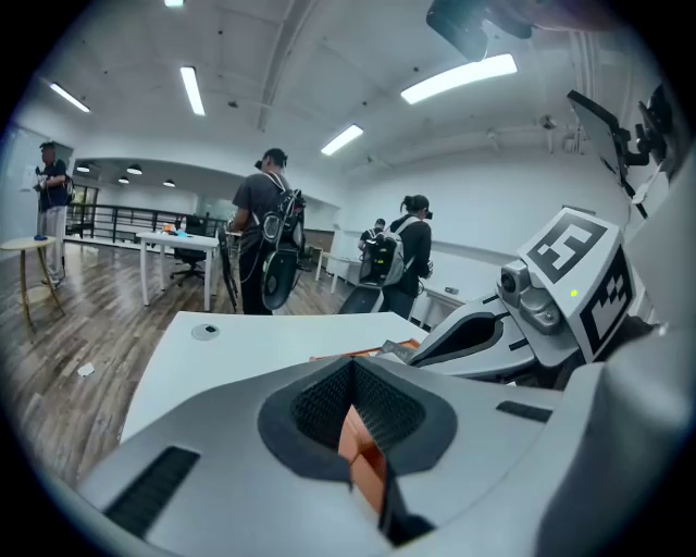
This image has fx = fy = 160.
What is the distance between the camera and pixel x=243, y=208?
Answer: ~89 cm.
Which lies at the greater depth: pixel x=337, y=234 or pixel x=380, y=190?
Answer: Pixel x=337, y=234.
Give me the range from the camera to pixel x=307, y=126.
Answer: ~266 cm.
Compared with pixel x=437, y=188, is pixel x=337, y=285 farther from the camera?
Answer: Yes.
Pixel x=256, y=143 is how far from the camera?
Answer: ~278 cm.
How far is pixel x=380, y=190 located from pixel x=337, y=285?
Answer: ~247 cm.
